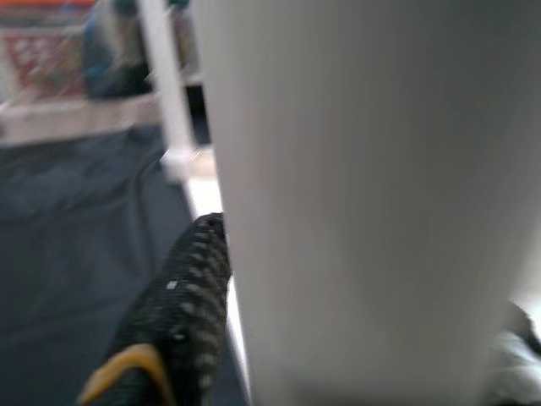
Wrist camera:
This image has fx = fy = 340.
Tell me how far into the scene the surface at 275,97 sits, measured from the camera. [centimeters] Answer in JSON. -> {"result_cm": 5.8}
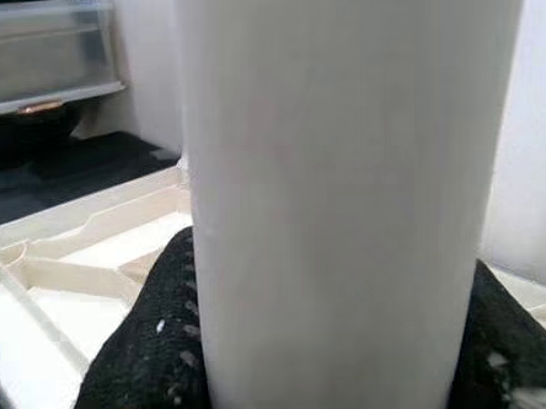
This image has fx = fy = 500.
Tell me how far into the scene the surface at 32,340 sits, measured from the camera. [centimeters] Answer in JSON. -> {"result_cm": 29.3}
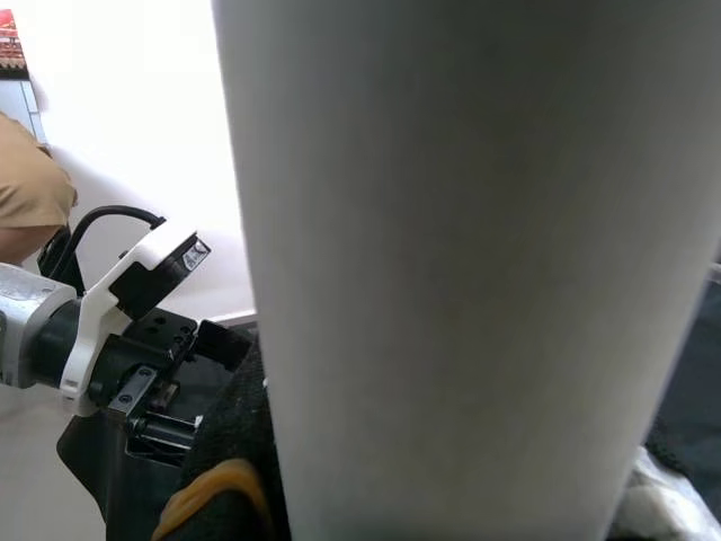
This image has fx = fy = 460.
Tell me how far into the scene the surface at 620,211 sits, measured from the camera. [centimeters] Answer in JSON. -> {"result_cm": 4.4}
